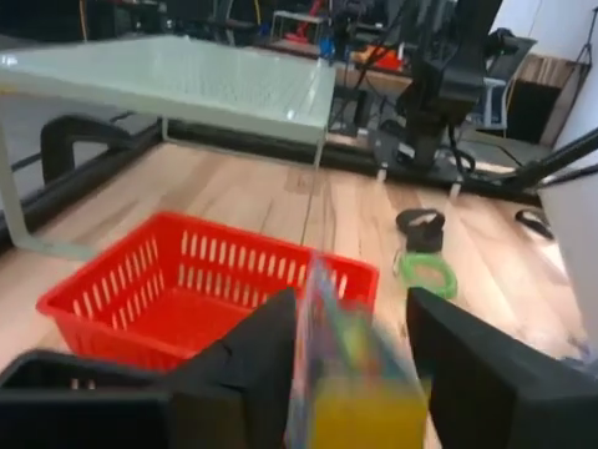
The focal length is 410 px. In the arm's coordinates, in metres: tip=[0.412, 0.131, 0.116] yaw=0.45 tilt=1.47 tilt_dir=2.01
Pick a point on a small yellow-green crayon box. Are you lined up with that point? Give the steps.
Small yellow-green crayon box: at (369, 418)
Going straight down, the gripper lands: below the image
Error right in the image: about -0.002 m
Error up in the image: about -0.041 m, ignoring height (the point only appears above the landing spot because of the viewpoint)
Image right, in the arm's axes = (cos(yaw), sin(yaw)) = (cos(0.45), sin(0.45)) = (0.900, 0.435)
Image up, in the arm's axes = (-sin(yaw), cos(yaw)) = (-0.435, 0.900)
Move = error right * image right + error up * image up = -0.002 * (0.900, 0.435) + (-0.041) * (-0.435, 0.900) = (0.016, -0.038) m
New position = tip + move = (0.412, 0.131) + (0.016, -0.038) = (0.428, 0.093) m
Length of the move = sqrt(0.016^2 + (-0.038)^2) = 0.041 m
Lined up (within 0.02 m)? 0.041 >= 0.02, so no
